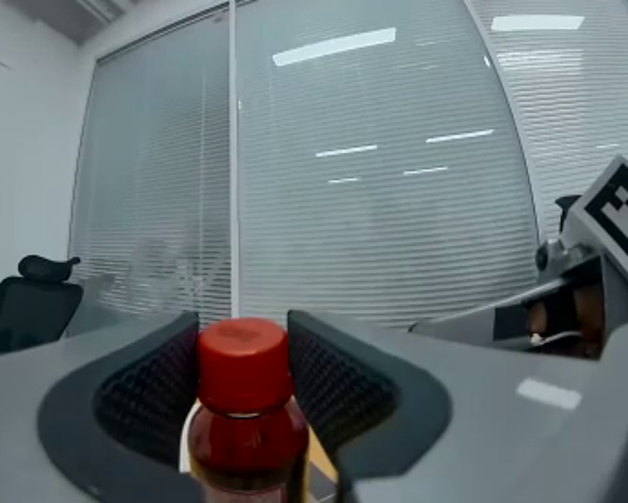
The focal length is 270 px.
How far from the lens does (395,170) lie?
3.172 ft

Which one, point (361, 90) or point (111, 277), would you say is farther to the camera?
point (111, 277)

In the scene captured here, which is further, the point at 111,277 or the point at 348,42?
the point at 111,277

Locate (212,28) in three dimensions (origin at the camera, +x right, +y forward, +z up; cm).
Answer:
(-49.1, 105.5, 116.5)

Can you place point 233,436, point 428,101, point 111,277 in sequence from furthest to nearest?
point 111,277, point 428,101, point 233,436

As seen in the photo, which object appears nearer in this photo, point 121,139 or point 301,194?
point 301,194

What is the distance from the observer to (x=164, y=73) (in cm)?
109.7

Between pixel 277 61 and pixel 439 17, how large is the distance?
75.6cm

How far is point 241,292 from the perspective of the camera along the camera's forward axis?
1047 millimetres

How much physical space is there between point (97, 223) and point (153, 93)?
0.780 metres

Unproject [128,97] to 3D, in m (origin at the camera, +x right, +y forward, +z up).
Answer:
(-1.026, 1.130, 0.839)

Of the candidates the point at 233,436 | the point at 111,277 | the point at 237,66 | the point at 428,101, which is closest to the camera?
the point at 233,436

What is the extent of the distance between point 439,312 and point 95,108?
204.9 centimetres

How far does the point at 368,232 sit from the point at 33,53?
86.94 inches

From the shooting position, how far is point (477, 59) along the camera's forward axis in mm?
897

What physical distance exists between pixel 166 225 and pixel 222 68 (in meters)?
0.806

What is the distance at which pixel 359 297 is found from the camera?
996mm

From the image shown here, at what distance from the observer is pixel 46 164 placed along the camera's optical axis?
1058mm

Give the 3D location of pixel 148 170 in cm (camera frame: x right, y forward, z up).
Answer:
(-79.2, 111.4, 36.9)

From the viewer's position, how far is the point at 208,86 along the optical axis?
1063 mm

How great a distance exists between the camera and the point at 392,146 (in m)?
0.966

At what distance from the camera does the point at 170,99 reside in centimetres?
109.1

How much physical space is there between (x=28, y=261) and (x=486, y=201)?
200.8 centimetres
